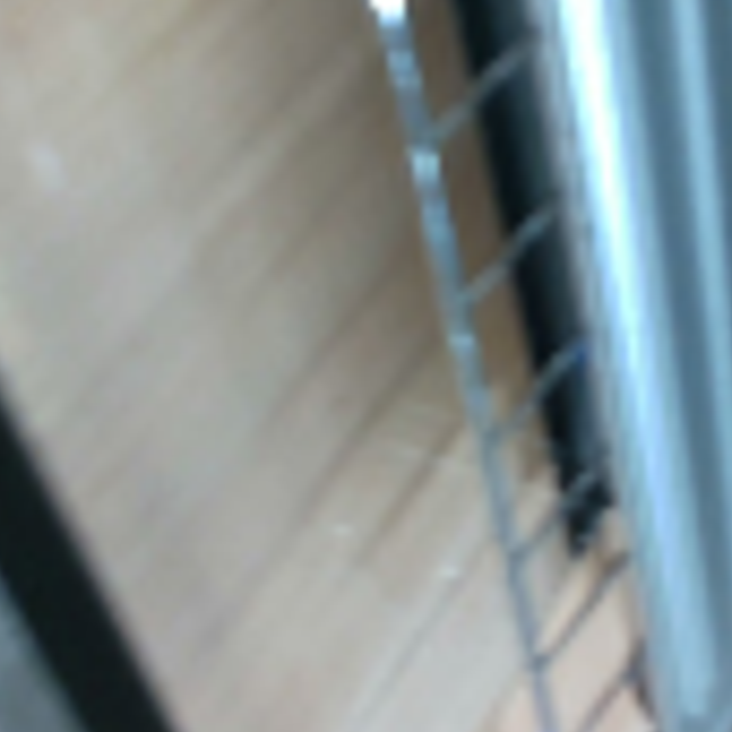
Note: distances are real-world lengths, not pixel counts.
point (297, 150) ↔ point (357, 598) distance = 4 inches
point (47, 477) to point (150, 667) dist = 2 inches
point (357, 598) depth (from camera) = 12 inches
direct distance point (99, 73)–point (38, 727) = 4 inches
